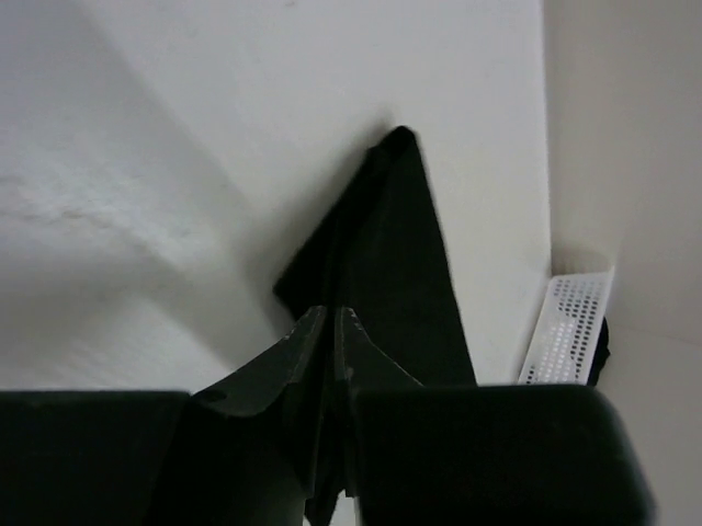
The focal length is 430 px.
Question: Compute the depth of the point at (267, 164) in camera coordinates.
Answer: It's roughly 18.5 centimeters from the lens.

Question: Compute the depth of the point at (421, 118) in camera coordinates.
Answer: It's roughly 29.1 centimeters from the lens.

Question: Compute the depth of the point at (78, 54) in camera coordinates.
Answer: It's roughly 11.9 centimeters from the lens.

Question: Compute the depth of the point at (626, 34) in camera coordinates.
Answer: It's roughly 48.1 centimeters from the lens.

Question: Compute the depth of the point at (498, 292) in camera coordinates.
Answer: It's roughly 54.3 centimeters from the lens.

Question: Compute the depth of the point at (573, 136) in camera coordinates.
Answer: It's roughly 61.8 centimeters from the lens.

